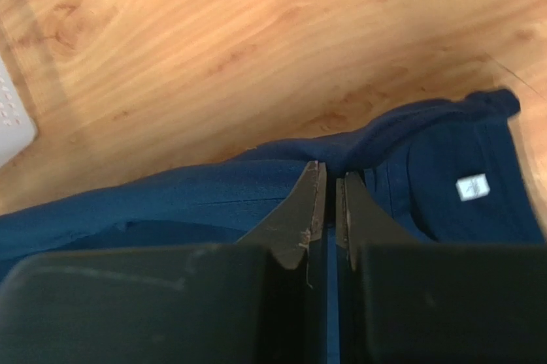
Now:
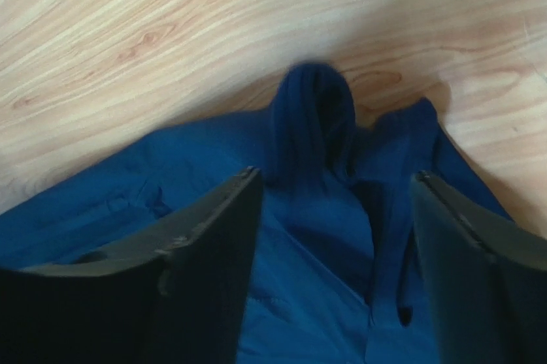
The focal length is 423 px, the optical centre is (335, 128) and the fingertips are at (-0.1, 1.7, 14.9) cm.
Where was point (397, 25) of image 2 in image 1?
[404, 36]
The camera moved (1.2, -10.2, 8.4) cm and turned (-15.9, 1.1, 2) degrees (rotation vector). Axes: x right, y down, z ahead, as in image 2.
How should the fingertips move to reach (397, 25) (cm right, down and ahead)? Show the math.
In image 1: (404, 36)
Lens distortion: small
Without the rotation = (404, 36) rotated by (15.9, -1.1, -2) degrees = (397, -101)
Shift in y = -101 - 25 = -126 px
Pixels from centre = -101 - 128 = -229 px
Depth = (focal length * move down - pixels from centre * move ahead) / shift = (423 * (-10.2) - (-229) * 8.4) / (-126) = (-4314.6 - (-1923.6)) / (-126) = -2391 / (-126) = 19.0 cm
Right of the camera = (x - centre x) * depth / focal length = (397 - 335) * 19.0 / 423 = 2.8 cm
Down from the camera = (y - centre y) * depth / focal length = (25 - 128) * 19.0 / 423 = -4.6 cm
From the fingertips = (right, down, depth) - fingertips = (2.8, -4.6, 19.0) - (-0.1, 1.7, 14.9) = (2.9, -6.3, 4.1) cm
If I closed now, would that point be between the fingertips? no
